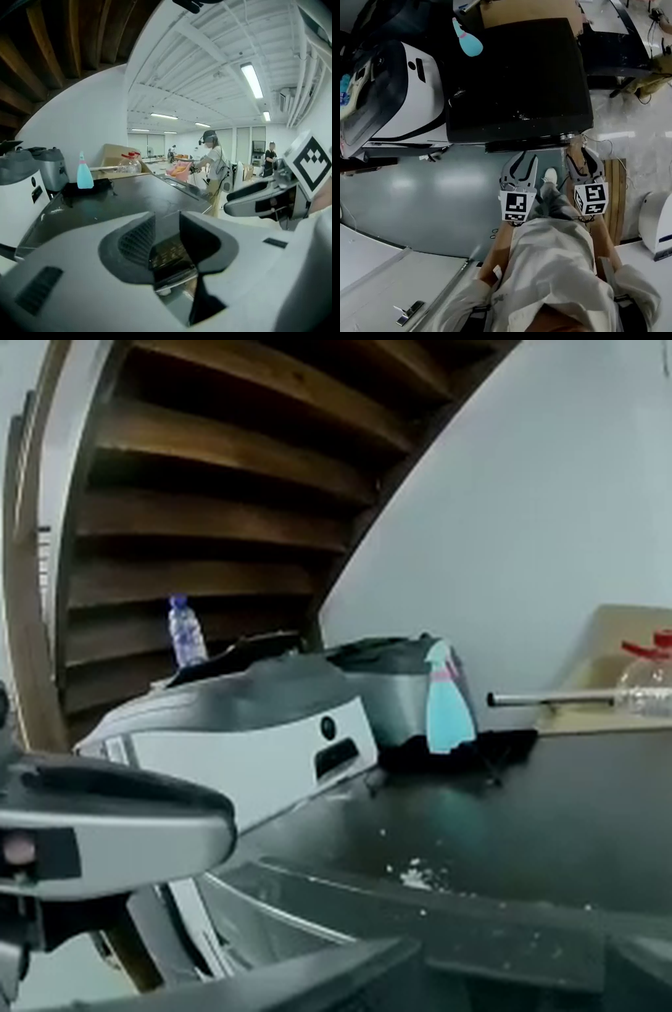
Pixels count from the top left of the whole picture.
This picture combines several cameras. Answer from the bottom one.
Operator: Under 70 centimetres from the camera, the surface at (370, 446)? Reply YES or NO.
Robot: NO
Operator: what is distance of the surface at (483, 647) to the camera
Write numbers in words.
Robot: one hundred sixty-seven centimetres
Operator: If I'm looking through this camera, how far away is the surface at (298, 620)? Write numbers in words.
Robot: two hundred thirty-four centimetres
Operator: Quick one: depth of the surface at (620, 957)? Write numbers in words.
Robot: six centimetres
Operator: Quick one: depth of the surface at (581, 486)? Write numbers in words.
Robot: one hundred thirty-two centimetres
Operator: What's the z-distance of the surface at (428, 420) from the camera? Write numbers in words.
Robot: one hundred sixty-four centimetres
